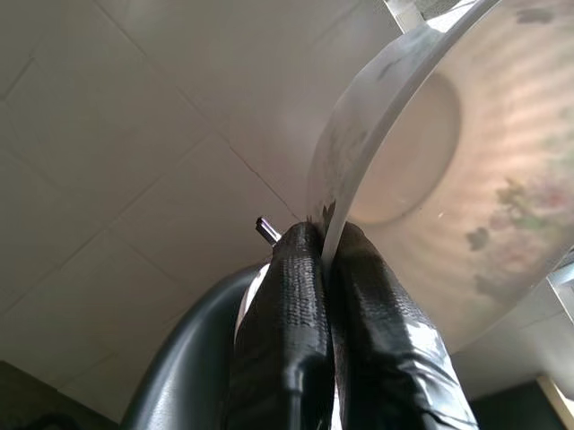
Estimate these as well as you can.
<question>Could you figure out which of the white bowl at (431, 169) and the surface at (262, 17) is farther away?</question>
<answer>the surface at (262, 17)</answer>
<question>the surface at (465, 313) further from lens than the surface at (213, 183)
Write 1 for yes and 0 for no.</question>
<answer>0</answer>
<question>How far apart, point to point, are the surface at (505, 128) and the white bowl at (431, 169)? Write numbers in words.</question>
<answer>three centimetres</answer>
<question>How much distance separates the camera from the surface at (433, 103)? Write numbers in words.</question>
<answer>fifteen centimetres</answer>
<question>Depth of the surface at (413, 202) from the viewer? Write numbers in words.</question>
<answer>eighteen centimetres</answer>
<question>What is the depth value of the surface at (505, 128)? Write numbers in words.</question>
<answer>sixteen centimetres</answer>
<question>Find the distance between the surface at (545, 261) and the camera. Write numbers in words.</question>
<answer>sixteen centimetres</answer>
